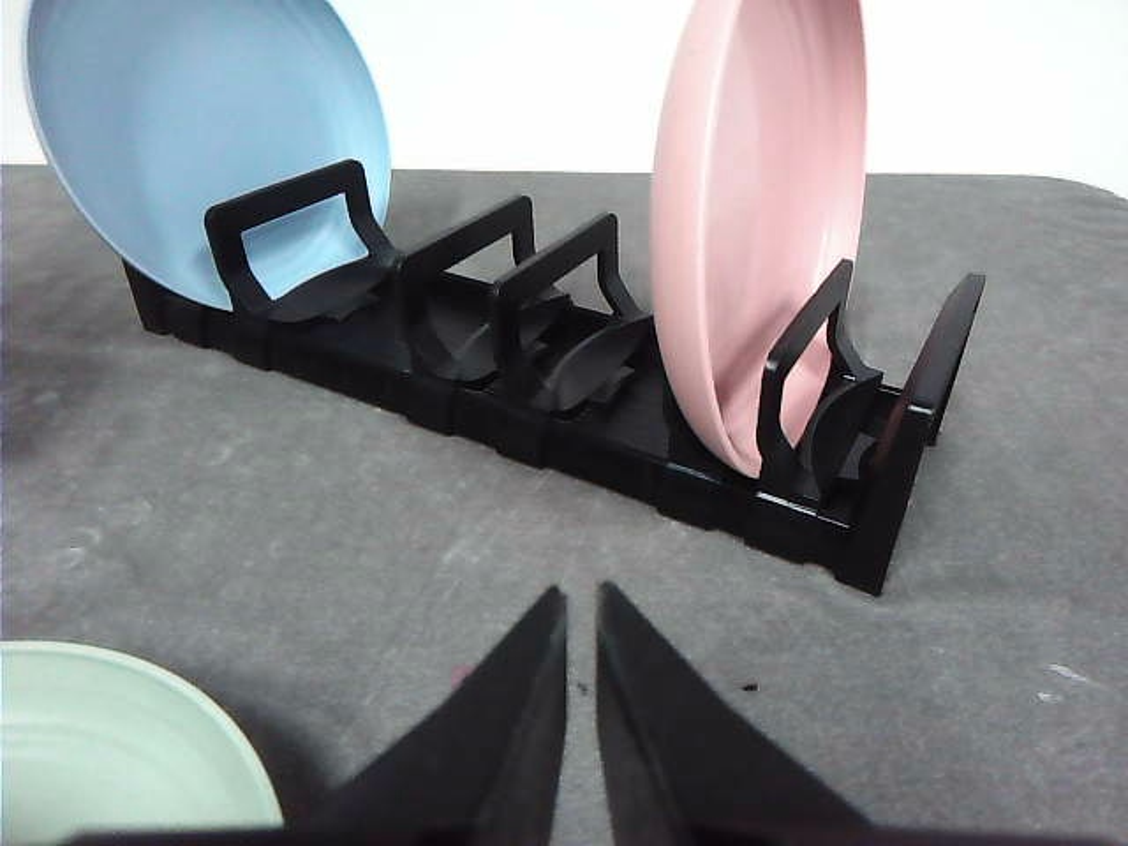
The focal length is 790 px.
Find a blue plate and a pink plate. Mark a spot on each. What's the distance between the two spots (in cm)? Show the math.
Blue plate: pixel (194, 140), depth: about 41.6 cm
Pink plate: pixel (758, 214), depth: about 34.0 cm
Offset across the image: about 28.2 cm
Depth offset = 41.6 - 34.0 = 7.6 cm
Total distance = sqrt(offset across the image^2 + depth offset^2) = sqrt(28.2^2 + 7.6^2) = 29.2 cm
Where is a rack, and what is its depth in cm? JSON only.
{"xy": [582, 378], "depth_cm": 36.6}
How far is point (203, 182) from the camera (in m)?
0.419
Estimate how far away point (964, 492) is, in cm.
33.3
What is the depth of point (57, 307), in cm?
46.1
